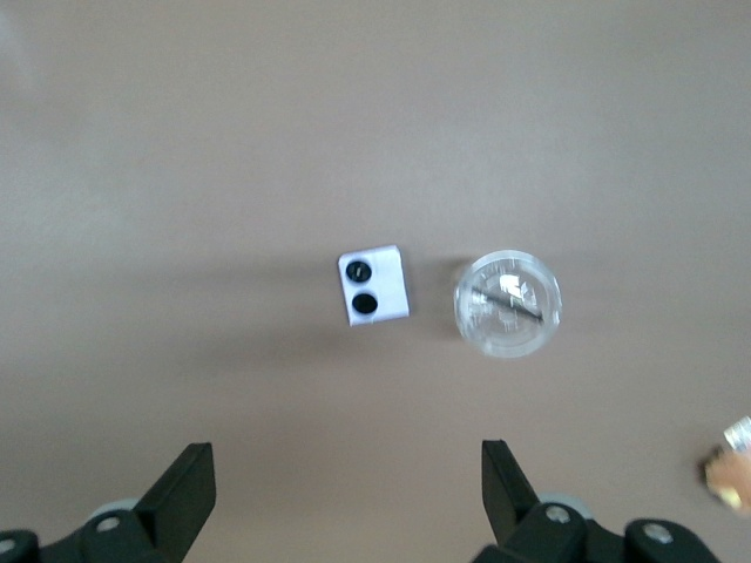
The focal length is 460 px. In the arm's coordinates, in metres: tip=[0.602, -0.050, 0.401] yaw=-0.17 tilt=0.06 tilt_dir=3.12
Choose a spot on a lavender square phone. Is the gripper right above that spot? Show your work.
Lavender square phone: pixel (376, 285)
Where the gripper would land: (385, 291)
Offset right in the image ≈ -0.011 m
Offset up in the image ≈ 0.007 m
Image right, in the arm's axes = (cos(yaw), sin(yaw)) = (cos(-0.17), sin(-0.17)) = (0.986, -0.169)
Image up, in the arm's axes = (-sin(yaw), cos(yaw)) = (0.169, 0.986)
Move = offset right × image right + offset up × image up = -0.011 × (0.986, -0.169) + 0.007 × (0.169, 0.986) = (-0.010, 0.009) m
Goal = tip + move = (0.602, -0.050) + (-0.010, 0.009) = (0.592, -0.041) m
Distance to move = √((-0.010)² + 0.009²) = 0.013 m
Lined up (within 0.02 m)? 0.013 < 0.02, so yes
